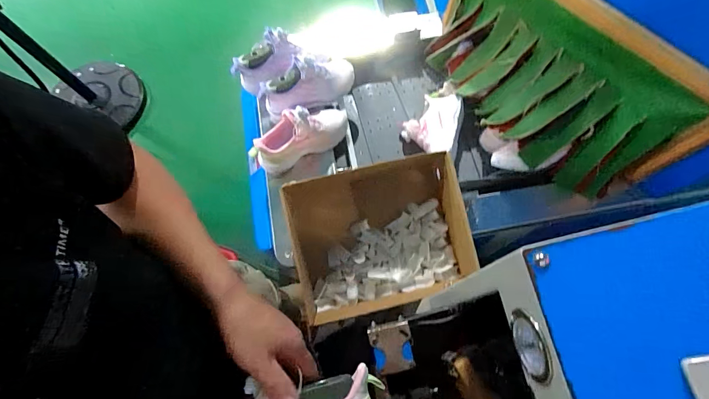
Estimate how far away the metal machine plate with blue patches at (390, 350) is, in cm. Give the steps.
Opposite edges: (387, 322), (397, 373)
Actual size across the view ≈ 7.1 cm
Apparent size = sqrt((397 - 387)^2 + (373 - 322)^2) = 52 px
Focal length ≈ 370 px
Depth = focal length * actual size / apparent size = 370 * 7.1 / 52 = 50.5 cm
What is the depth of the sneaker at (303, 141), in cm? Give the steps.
Opposite edges: (254, 155), (345, 111)
Actual size across the view ≈ 21.5 cm
Apparent size = sqrt((345 - 254)^2 + (155 - 111)^2) = 101 px
Depth = focal length * actual size / apparent size = 370 * 21.5 / 101 = 78.8 cm
